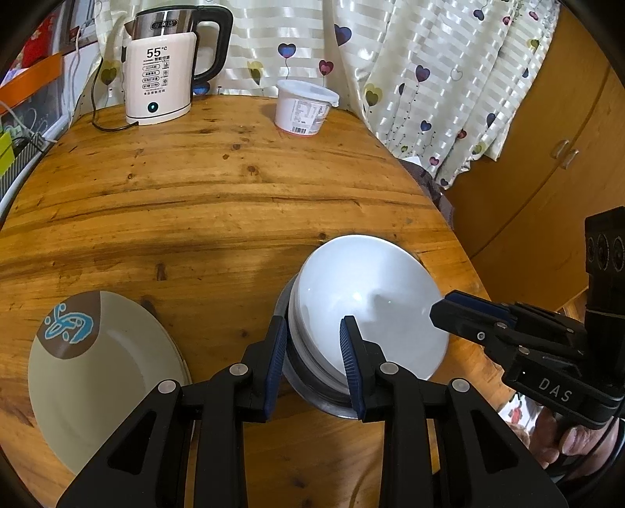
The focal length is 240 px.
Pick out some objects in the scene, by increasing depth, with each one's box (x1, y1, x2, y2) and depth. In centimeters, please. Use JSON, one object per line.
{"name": "white bowl", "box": [291, 235, 449, 386], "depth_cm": 17.0}
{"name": "white plastic tub", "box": [275, 79, 339, 136], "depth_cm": 34.6}

